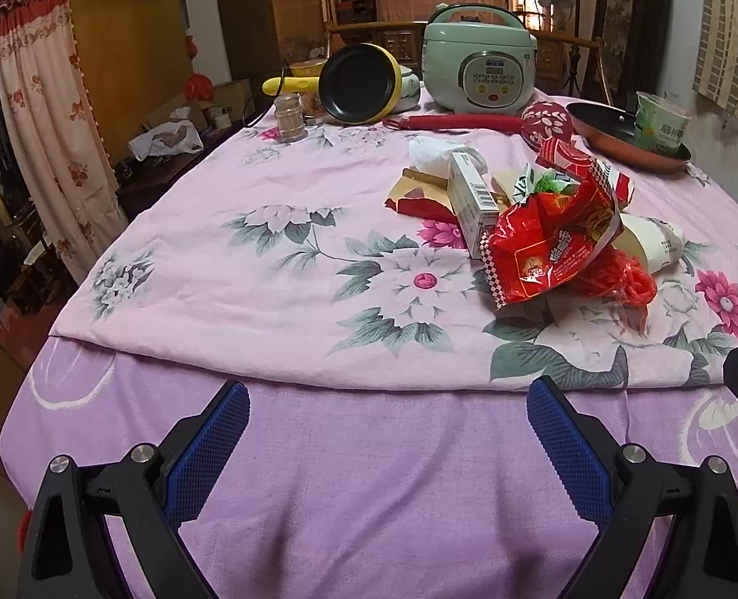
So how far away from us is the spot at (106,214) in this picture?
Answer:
It's roughly 1.392 meters from the lens.
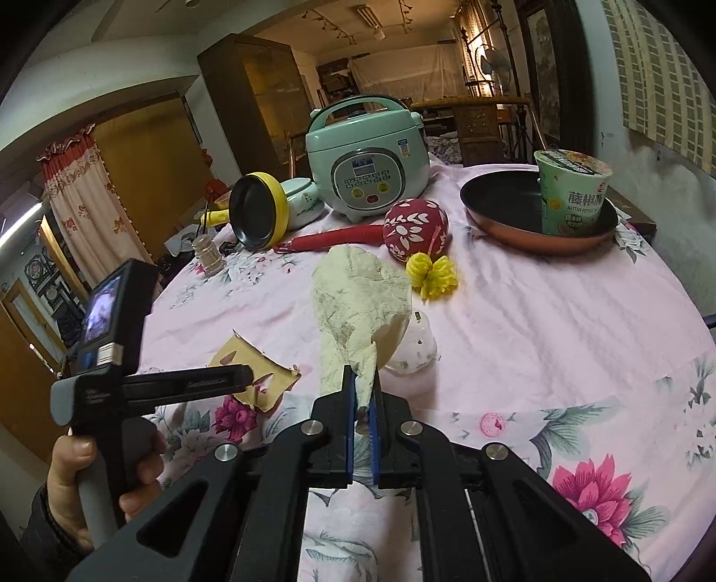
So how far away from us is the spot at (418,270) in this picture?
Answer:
It's roughly 0.276 meters from the lens.
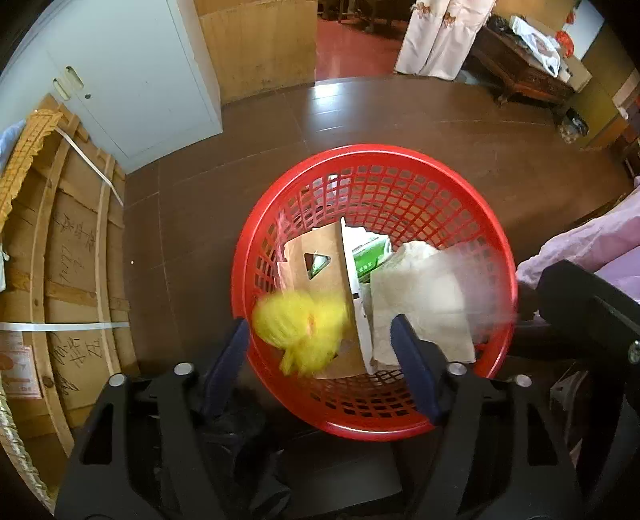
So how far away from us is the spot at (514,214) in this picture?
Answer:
It's roughly 0.825 meters from the lens.
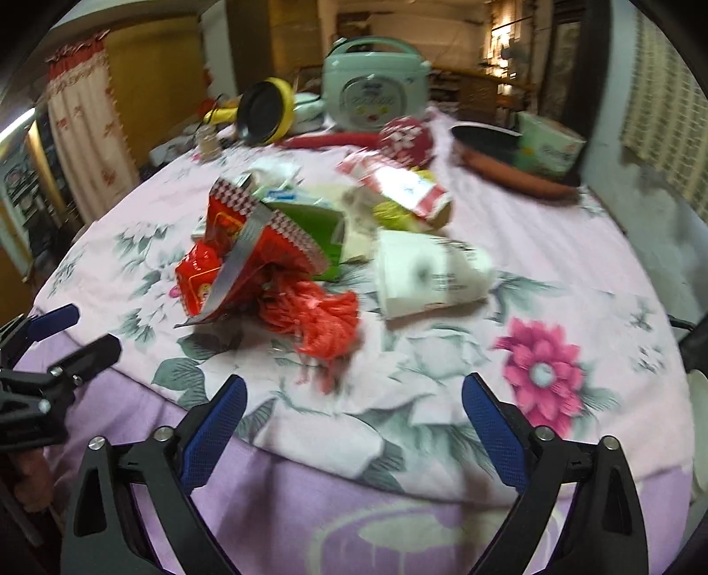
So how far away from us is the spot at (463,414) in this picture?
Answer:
It's roughly 0.144 meters from the lens.
